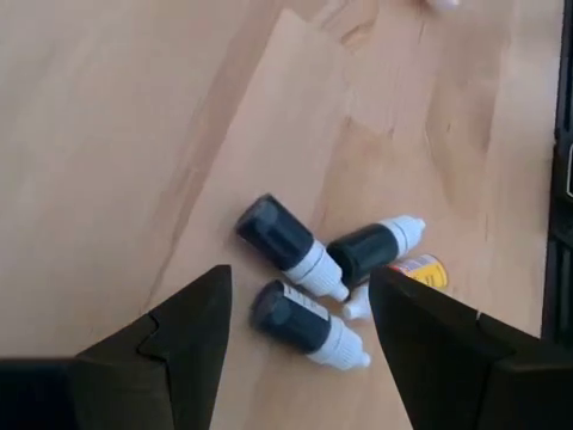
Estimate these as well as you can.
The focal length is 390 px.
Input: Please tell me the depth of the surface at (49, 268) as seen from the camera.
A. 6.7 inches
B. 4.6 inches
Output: B
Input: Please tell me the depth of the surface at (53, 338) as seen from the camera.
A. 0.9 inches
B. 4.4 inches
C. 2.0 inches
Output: B
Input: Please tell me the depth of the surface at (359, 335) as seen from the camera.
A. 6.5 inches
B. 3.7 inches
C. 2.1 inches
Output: A
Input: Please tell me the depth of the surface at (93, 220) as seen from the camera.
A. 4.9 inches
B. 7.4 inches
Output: A
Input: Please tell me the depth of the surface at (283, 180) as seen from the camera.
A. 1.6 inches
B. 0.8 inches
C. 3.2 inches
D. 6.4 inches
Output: D
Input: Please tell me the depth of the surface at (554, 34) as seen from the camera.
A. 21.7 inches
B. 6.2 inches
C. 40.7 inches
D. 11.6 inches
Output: D
